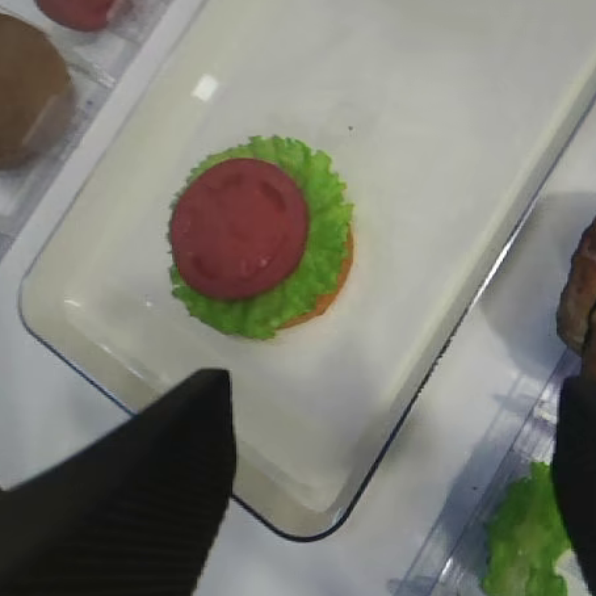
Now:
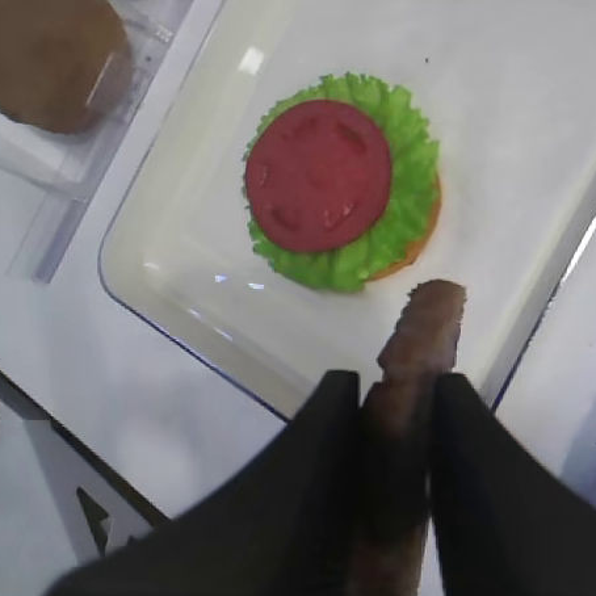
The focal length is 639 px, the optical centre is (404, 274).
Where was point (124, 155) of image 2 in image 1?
[55, 192]
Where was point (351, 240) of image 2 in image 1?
[265, 290]
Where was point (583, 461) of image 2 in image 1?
[461, 504]
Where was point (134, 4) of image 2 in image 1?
[81, 51]
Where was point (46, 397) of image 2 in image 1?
out of view
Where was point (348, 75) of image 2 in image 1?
[275, 138]
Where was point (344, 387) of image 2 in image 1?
on the gripper
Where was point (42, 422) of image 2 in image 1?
out of view
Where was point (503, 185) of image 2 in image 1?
[408, 249]
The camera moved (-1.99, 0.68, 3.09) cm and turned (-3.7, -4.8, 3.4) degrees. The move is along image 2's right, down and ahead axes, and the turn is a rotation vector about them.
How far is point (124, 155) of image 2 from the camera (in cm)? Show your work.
Match in image 1: (55, 192)
Lens distortion: small
Corrected for the turn = (55, 192) rotated by (3.7, 4.8, -3.4) degrees = (114, 173)
Shift in y = 173 - 155 = 18 px
Pixels from centre = 173 - 274 = -101 px
Depth = (focal length * move down - pixels from centre * move ahead) / shift = (639 * 0.68 - (-101) * 3.09) / 18 = (434.52 - (-312.09)) / 18 = 746.61 / 18 = 41.5 cm
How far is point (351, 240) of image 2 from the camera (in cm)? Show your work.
Match in image 1: (265, 290)
Lens distortion: small
Corrected for the turn = (265, 290) rotated by (3.7, 4.8, -3.4) degrees = (320, 255)
Shift in x = 320 - 351 = -31 px
Pixels from centre = 320 - 404 = -84 px
Depth = (focal length * move right - pixels from centre * move ahead) / shift = (639 * (-1.99) - (-84) * 3.09) / (-31) = (-1271.61 - (-259.56)) / (-31) = -1012.05 / (-31) = 32.6 cm
